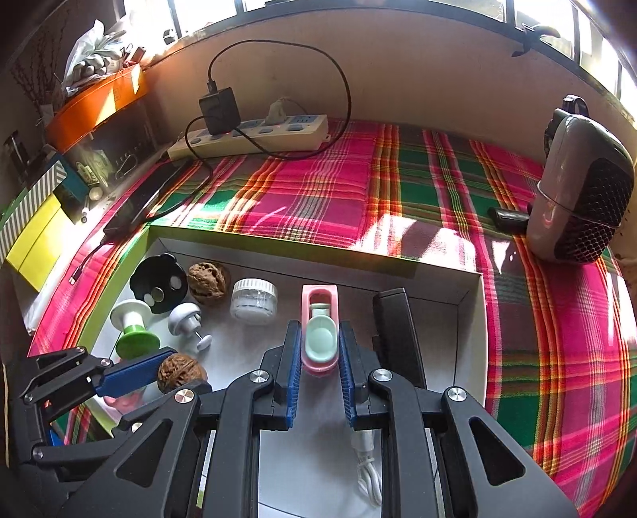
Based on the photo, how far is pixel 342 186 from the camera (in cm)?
22.5

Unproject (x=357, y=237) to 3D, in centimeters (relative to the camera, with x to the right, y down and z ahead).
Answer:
(3.1, -2.3, 18.3)

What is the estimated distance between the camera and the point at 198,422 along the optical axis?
2.41 inches

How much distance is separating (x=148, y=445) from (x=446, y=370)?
0.463 ft

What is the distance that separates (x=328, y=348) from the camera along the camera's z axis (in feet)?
0.345

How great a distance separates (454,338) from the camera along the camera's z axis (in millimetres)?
125

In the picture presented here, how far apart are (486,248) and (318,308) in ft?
0.492

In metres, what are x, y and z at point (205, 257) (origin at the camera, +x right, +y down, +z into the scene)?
(-0.088, -0.008, 0.180)

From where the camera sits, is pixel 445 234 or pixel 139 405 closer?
pixel 139 405

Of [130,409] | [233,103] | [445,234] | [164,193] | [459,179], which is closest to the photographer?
[130,409]

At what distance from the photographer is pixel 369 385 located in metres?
0.076

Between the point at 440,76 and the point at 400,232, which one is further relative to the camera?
the point at 440,76

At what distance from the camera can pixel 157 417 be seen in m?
0.053

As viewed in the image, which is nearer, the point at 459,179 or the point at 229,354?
the point at 229,354

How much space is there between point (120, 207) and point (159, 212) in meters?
0.089

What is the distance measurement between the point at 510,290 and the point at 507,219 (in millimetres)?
77

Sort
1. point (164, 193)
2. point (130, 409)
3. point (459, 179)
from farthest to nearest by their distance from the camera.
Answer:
point (164, 193)
point (459, 179)
point (130, 409)

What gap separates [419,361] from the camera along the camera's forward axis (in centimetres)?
9.7

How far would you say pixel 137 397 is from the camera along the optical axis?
114 mm

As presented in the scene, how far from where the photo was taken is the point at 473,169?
9.30 inches

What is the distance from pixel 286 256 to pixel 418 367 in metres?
0.096

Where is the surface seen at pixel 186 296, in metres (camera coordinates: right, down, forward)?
(-0.098, 0.022, 0.164)

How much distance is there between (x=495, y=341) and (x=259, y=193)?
23.5cm
